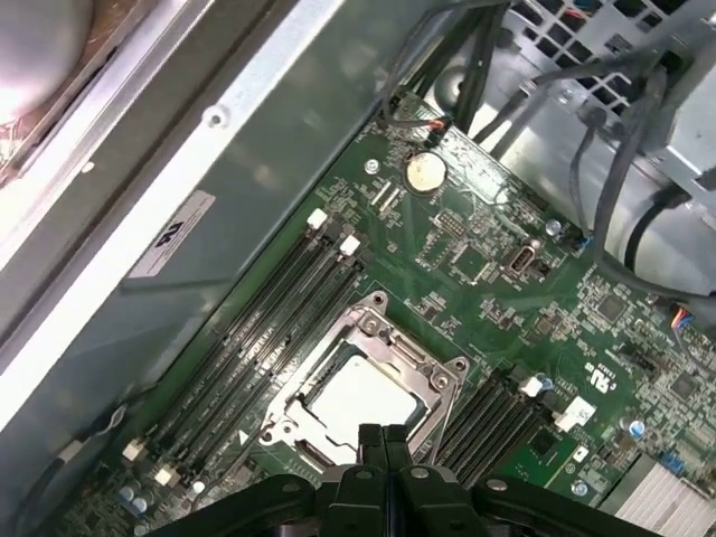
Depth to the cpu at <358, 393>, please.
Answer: approximately 23 centimeters
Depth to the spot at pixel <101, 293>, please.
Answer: approximately 8 centimeters
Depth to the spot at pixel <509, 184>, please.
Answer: approximately 23 centimeters
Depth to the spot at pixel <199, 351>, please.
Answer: approximately 23 centimeters
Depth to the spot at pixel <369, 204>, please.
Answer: approximately 23 centimeters
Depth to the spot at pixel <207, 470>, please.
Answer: approximately 23 centimeters
